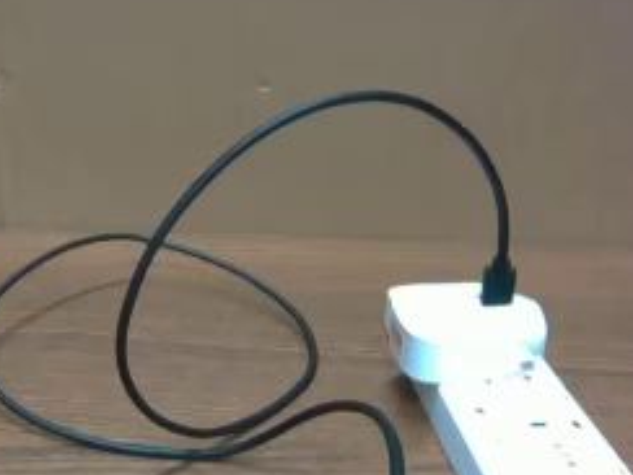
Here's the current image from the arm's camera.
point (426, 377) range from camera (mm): 435
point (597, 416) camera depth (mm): 461
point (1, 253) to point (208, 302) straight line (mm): 165
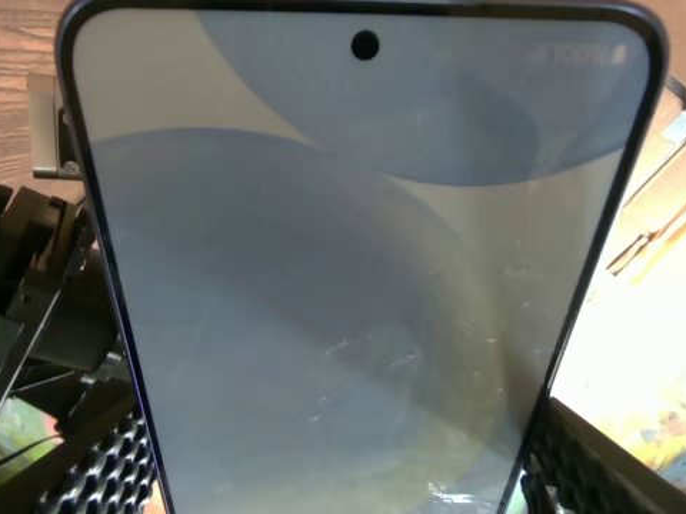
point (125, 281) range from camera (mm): 71
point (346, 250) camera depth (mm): 70
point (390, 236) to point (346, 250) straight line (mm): 7
